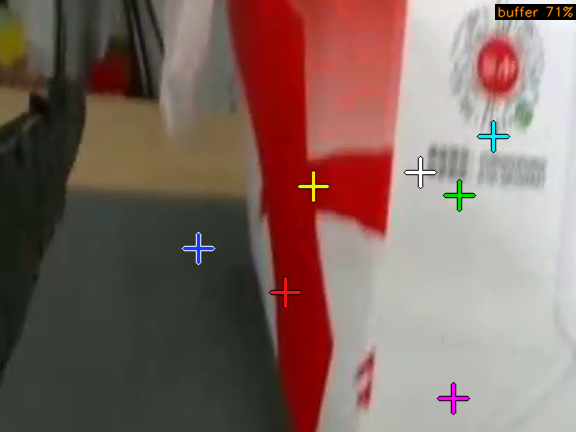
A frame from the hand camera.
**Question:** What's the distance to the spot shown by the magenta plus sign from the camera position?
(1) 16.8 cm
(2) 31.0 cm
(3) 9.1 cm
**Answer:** 2

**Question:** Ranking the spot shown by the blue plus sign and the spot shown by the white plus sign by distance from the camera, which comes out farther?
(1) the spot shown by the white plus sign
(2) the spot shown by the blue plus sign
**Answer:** 2

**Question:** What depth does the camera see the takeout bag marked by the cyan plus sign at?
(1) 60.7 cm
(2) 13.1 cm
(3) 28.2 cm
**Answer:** 3

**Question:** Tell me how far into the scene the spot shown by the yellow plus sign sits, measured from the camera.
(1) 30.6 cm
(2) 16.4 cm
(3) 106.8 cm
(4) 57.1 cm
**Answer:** 1

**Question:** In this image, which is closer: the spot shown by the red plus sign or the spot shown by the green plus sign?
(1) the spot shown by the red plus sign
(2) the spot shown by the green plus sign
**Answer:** 2

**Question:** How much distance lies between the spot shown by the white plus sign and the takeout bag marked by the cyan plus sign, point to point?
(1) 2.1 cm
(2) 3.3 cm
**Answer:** 2

